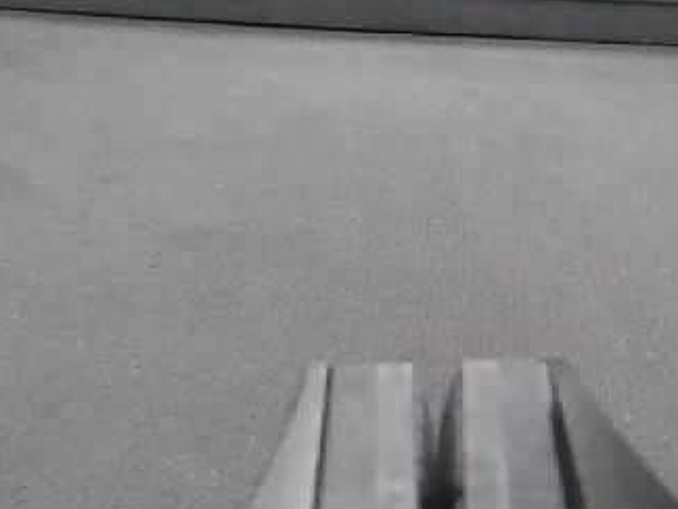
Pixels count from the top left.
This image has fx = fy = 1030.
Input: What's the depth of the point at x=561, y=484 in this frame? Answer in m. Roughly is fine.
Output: 0.09 m
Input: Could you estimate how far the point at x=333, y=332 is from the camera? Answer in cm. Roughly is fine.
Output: 48 cm
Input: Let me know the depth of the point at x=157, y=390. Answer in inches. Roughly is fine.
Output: 17 in
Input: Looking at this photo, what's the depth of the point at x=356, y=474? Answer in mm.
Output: 95 mm
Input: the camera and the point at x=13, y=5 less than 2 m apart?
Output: Yes
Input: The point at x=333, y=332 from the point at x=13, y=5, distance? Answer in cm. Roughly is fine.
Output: 67 cm
